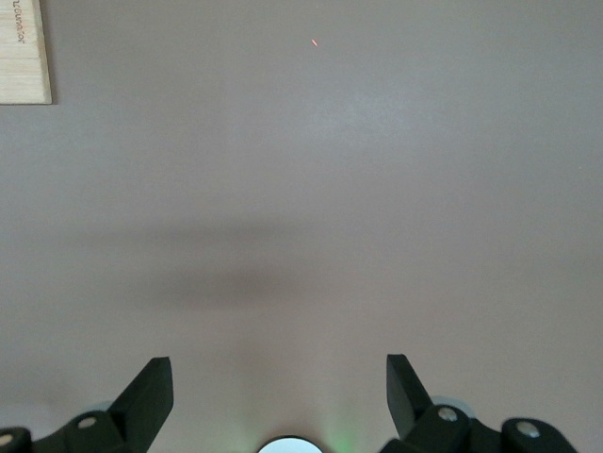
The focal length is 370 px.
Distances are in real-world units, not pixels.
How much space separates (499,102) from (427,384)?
50.1 centimetres

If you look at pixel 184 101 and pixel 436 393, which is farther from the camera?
pixel 436 393

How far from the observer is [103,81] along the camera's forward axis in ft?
1.858

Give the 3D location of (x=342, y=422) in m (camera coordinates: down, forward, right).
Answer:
(0.362, 0.677, 0.072)

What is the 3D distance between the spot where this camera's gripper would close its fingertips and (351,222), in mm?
459

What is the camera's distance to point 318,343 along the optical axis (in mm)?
648

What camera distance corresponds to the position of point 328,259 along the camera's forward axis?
0.620 metres

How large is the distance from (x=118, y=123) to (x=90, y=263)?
0.794 ft

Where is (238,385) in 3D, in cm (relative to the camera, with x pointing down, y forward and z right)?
(28.7, 66.2, -11.9)

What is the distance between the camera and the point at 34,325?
63.9 centimetres

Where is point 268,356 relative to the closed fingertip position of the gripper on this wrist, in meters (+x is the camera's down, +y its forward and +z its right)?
(0.170, 0.488, -0.053)

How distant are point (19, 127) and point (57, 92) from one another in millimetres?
87

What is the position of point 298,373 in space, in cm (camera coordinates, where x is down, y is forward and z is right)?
(26.2, 65.8, -1.0)

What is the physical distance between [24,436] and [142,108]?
0.566 meters

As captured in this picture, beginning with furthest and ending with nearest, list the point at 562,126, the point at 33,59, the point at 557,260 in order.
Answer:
the point at 557,260, the point at 562,126, the point at 33,59

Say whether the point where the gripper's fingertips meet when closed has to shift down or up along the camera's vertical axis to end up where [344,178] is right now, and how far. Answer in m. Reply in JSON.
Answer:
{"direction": "up", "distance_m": 0.140}

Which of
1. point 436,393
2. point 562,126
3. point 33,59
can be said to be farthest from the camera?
point 436,393

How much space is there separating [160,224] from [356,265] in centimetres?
33.7

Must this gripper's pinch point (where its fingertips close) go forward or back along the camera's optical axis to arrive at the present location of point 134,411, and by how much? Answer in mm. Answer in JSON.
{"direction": "back", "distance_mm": 48}

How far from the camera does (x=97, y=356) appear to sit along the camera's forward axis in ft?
2.135

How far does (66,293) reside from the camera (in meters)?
0.629

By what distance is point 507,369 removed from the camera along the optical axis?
2.158 feet

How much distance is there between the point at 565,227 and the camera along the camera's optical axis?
61.1 centimetres

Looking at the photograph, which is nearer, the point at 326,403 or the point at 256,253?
the point at 256,253

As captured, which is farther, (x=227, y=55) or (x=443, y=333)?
(x=443, y=333)

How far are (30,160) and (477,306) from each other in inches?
31.10

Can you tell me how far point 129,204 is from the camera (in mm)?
602
